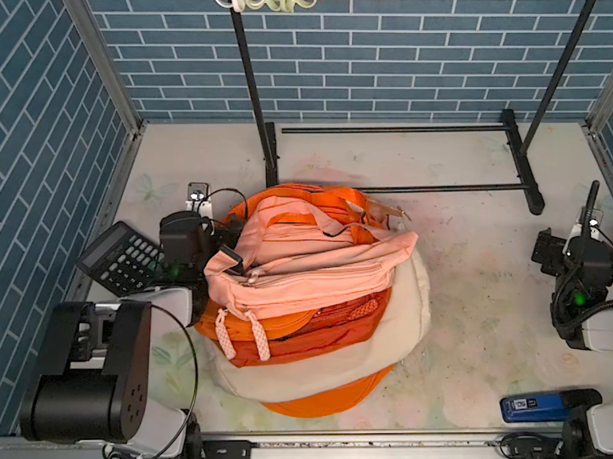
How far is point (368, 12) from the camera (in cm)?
103.0
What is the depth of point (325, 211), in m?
0.935
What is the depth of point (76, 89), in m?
1.019
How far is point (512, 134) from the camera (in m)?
1.202
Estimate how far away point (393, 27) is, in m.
1.059
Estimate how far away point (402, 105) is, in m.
1.231
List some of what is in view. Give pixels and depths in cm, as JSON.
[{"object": "blue black stapler", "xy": [563, 403], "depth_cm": 77.5}, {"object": "black clothes rack", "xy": [267, 131], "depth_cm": 122.1}, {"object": "white plastic hook", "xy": [236, 2], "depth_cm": 72.4}, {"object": "black calculator", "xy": [126, 261], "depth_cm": 95.6}]
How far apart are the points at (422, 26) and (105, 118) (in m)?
0.761
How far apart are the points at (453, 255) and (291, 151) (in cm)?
45.1
